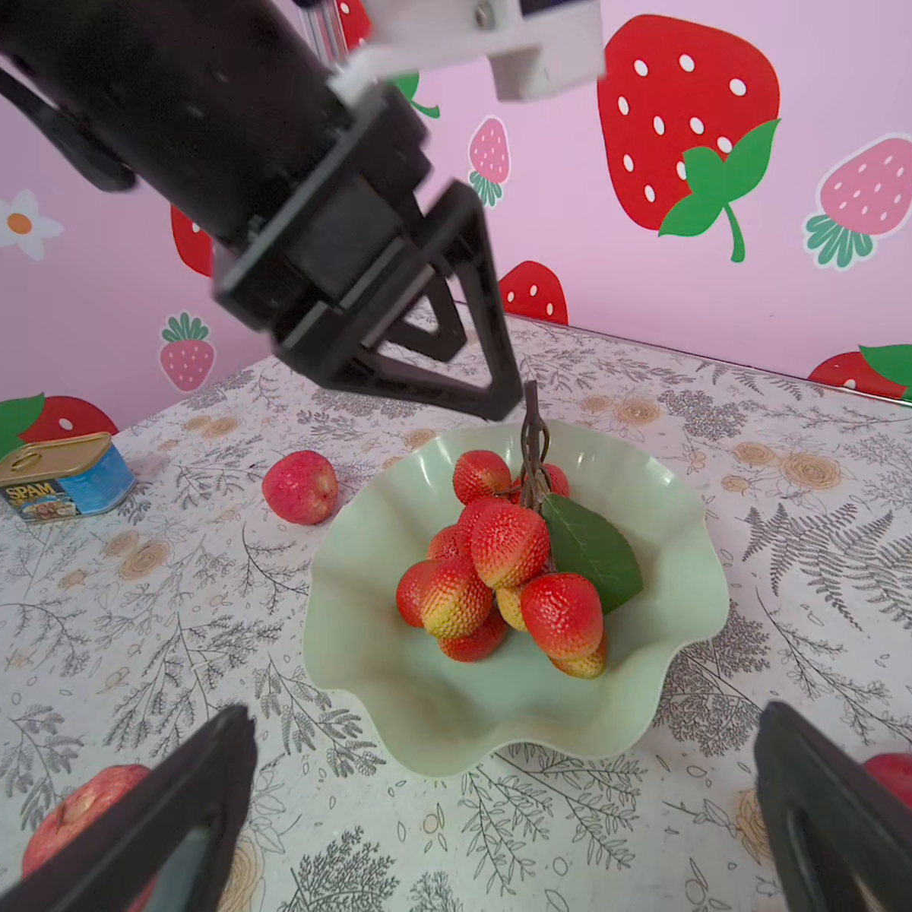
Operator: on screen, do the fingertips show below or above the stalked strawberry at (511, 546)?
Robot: below
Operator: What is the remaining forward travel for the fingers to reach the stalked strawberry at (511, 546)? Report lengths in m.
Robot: 0.14
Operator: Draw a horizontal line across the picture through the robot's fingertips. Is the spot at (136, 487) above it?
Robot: yes
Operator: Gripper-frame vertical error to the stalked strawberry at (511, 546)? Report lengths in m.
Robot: down: 0.06
